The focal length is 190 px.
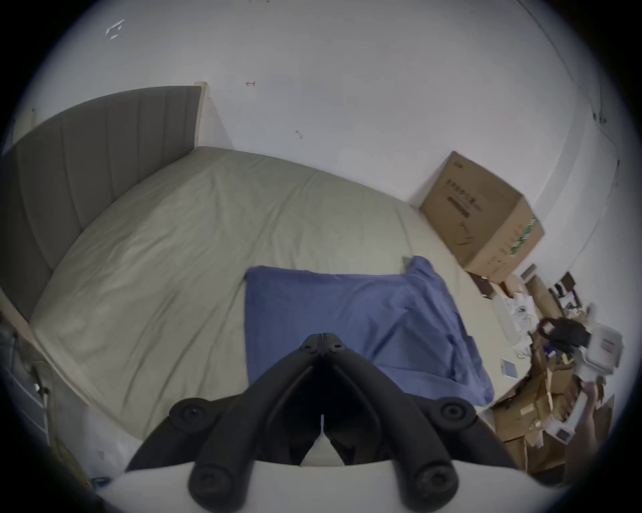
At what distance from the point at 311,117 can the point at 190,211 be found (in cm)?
78.2

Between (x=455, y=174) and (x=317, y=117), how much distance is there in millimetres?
881

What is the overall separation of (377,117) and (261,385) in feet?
3.784

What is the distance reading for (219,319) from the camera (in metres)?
0.285

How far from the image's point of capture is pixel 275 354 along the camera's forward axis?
0.904 feet

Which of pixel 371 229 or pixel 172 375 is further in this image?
pixel 371 229

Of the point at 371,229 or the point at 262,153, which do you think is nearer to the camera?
the point at 371,229

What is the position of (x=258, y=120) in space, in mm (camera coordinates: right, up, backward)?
(-331, 728, -802)

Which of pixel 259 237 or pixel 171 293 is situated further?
pixel 259 237

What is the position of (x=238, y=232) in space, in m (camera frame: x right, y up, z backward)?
(-0.206, 0.062, -0.442)

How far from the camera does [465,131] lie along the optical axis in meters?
0.803

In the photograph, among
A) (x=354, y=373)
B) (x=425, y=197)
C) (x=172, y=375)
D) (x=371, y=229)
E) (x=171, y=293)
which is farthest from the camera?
(x=425, y=197)

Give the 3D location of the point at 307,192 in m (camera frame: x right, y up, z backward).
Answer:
(-0.056, 0.260, -0.730)

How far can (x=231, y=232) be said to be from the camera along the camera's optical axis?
436mm

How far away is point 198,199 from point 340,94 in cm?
84.8

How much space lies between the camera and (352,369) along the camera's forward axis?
0.237ft

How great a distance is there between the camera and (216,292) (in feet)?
1.037

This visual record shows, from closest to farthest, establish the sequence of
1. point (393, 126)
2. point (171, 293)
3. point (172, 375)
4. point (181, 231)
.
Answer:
1. point (172, 375)
2. point (171, 293)
3. point (181, 231)
4. point (393, 126)

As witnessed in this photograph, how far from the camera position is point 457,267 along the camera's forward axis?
77.2 cm

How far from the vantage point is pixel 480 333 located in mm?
483

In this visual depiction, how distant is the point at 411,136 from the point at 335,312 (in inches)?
42.66

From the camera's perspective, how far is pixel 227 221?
459mm

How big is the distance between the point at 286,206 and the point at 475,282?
0.961 meters
